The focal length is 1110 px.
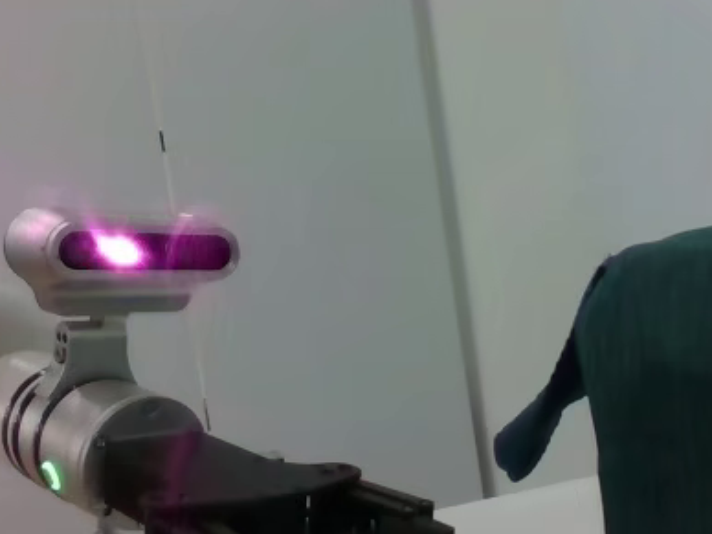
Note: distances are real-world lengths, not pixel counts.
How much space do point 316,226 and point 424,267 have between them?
16.1 centimetres

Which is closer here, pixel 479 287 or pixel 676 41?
pixel 676 41

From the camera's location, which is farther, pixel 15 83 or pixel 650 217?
pixel 15 83

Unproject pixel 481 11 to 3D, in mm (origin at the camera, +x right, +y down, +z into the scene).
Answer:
(151, -306, 1330)

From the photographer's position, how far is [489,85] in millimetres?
1340

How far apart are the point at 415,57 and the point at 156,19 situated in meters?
0.35

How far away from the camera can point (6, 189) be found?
4.840 ft

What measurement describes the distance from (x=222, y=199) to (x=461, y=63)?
36.9 centimetres

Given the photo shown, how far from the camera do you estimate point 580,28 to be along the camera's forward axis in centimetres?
108.2

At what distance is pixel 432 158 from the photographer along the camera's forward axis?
1.55 m

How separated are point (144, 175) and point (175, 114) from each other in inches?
3.57

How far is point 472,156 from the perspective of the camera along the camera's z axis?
1.43 meters

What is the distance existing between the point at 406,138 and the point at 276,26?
23.1 cm

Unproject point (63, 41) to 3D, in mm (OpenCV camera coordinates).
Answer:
(-377, -292, 1484)

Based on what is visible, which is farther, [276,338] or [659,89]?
[276,338]

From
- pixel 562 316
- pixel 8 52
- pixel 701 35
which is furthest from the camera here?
pixel 8 52

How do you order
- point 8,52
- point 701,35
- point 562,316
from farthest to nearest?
1. point 8,52
2. point 562,316
3. point 701,35

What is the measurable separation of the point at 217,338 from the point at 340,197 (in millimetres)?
254

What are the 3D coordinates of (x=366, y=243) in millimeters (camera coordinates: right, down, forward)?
(14, -33, 1540)

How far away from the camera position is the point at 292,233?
1527 mm

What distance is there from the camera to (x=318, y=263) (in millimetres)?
1532

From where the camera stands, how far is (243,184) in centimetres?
151.8

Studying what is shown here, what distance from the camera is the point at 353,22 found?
153.6cm
